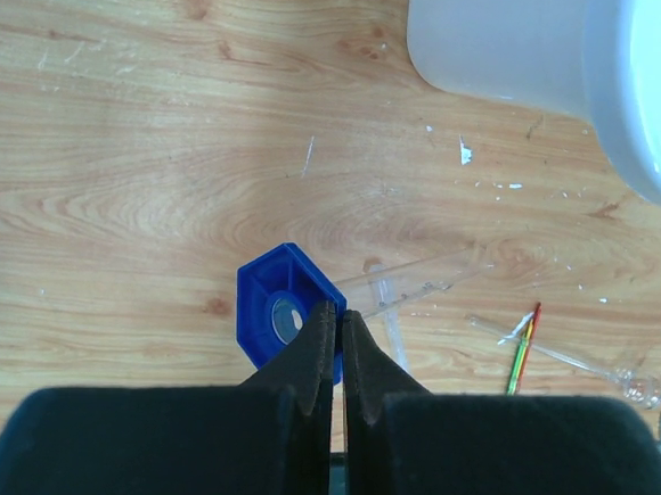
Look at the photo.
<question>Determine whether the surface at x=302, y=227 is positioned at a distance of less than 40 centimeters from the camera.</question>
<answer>yes</answer>
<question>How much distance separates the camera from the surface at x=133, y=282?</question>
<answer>25.4 centimeters</answer>
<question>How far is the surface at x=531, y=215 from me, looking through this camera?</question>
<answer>28.7 centimeters</answer>
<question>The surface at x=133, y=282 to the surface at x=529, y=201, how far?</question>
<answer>24.6 centimeters</answer>
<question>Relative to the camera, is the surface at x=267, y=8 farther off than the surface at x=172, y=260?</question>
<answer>no</answer>
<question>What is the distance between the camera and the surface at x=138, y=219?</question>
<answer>24.2 centimeters</answer>
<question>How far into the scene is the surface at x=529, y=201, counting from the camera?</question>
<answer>28.3 centimeters</answer>
